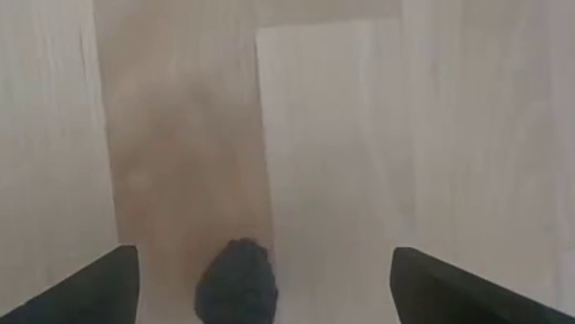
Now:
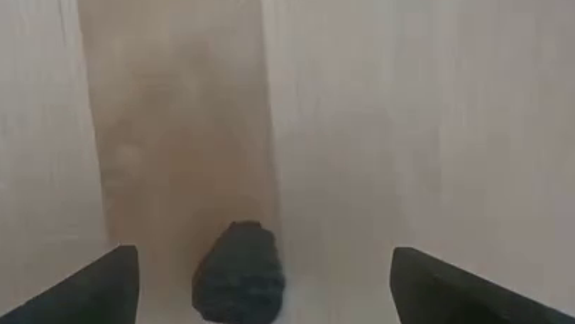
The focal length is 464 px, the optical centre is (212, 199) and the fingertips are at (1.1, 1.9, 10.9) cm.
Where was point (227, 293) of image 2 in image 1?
[226, 303]
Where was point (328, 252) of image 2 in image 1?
[318, 265]
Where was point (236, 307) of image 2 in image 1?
[234, 316]
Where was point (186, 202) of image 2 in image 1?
[189, 221]
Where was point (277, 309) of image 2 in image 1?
[271, 317]
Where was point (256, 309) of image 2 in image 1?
[252, 317]
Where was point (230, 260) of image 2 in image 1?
[229, 273]
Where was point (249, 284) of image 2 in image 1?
[246, 295]
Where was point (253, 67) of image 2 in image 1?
[250, 105]
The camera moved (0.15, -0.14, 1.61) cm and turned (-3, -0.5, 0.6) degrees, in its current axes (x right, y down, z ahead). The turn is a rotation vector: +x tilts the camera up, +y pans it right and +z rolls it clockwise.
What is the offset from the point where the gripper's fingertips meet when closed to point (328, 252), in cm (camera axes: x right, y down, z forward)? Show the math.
In image 1: (318, 265)
Lens distortion: small, but the parallax is too slight for a reliable depth
Depth ≈ 12.8 cm
Right of the camera = (x - centre x) · depth / focal length = (328 - 212) · 12.8 / 464 = 3.2 cm
Down from the camera = (y - centre y) · depth / focal length = (252 - 199) · 12.8 / 464 = 1.5 cm
Offset = (right, down, depth) - fingertips = (3.2, 1.5, 12.8) - (1.1, 1.9, 10.9) = (2.1, -0.4, 1.9) cm
If I closed now, would that point be between the fingertips? no
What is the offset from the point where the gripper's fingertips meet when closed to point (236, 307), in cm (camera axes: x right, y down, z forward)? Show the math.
In image 1: (234, 316)
Lens distortion: small
Without the rotation = (234, 316) rotated by (3, 0.5, -0.6) degrees = (239, 290)
Parallax in y = 290 - 307 = -17 px
Pixels from centre = 290 - 199 = 91 px
Depth = (focal length · move down - pixels from centre · move ahead) / parallax = (464 · (-0.14) - 91 · 1.61) / (-17) = (-64.96 - 146.51) / (-17) = -211.47 / (-17) = 12.4 cm
Right of the camera = (x - centre x) · depth / focal length = (236 - 212) · 12.4 / 464 = 0.6 cm
Down from the camera = (y - centre y) · depth / focal length = (307 - 199) · 12.4 / 464 = 2.9 cm
Offset = (right, down, depth) - fingertips = (0.6, 2.9, 12.4) - (1.1, 1.9, 10.9) = (-0.5, 1.0, 1.5) cm
If I closed now, would that point be between the fingertips? maybe
